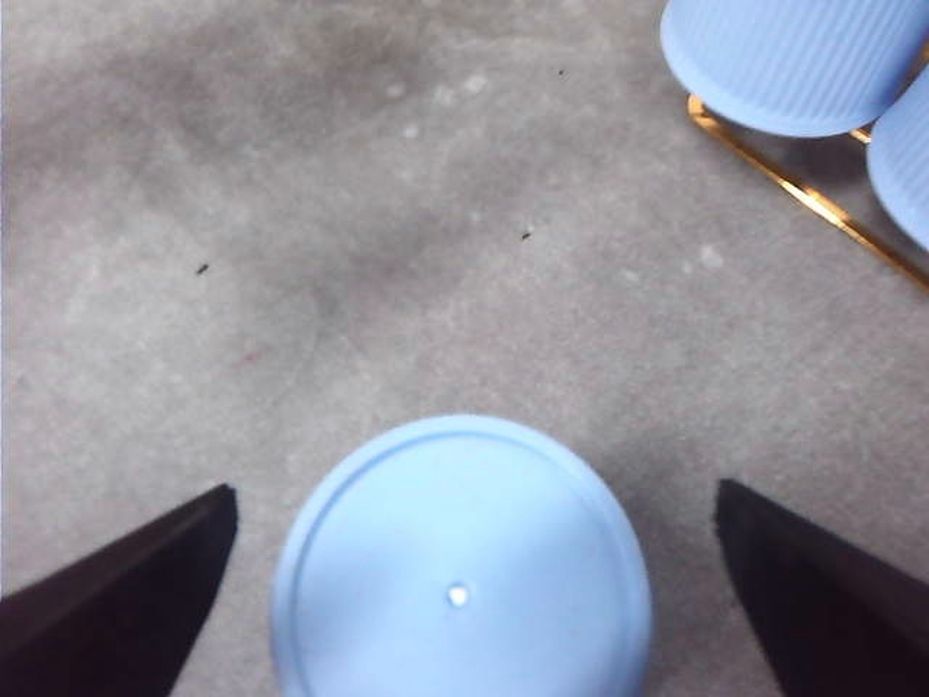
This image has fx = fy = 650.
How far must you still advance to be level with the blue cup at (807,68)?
4.1 inches.

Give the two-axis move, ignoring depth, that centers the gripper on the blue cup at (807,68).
Right by 3.8 inches, then up by 3.1 inches.

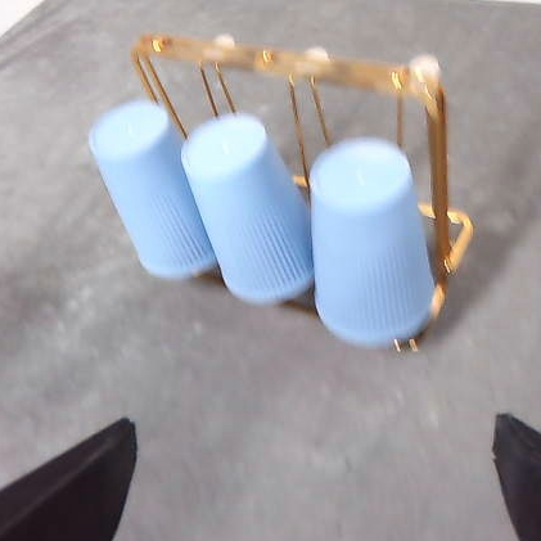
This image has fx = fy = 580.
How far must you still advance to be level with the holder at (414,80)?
9.3 inches.

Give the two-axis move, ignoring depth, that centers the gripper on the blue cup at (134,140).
Left by 4.7 inches, then up by 1.1 inches.

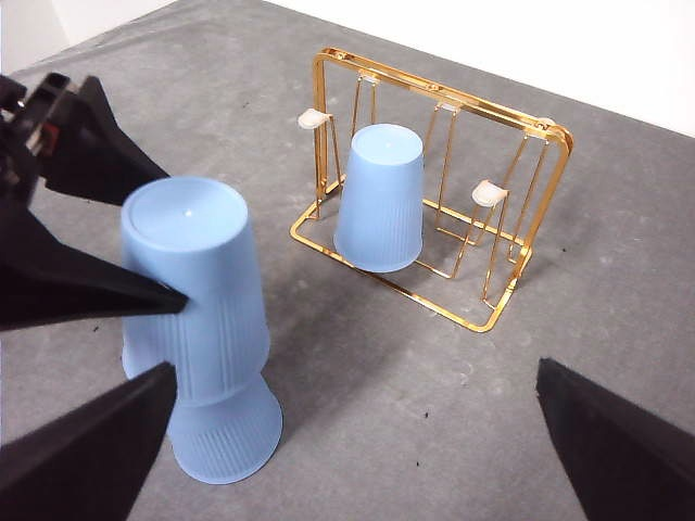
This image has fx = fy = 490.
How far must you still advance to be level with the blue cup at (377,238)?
11.2 inches.

